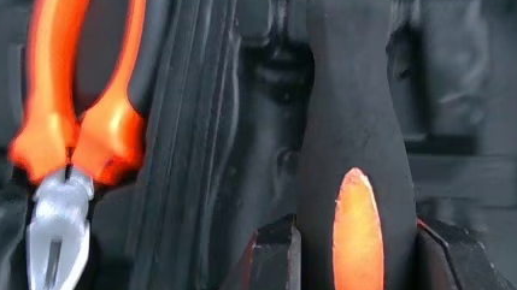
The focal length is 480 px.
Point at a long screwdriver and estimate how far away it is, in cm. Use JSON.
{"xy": [353, 191], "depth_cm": 8.0}
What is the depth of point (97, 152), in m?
0.149
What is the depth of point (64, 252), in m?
0.144
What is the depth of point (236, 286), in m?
0.068
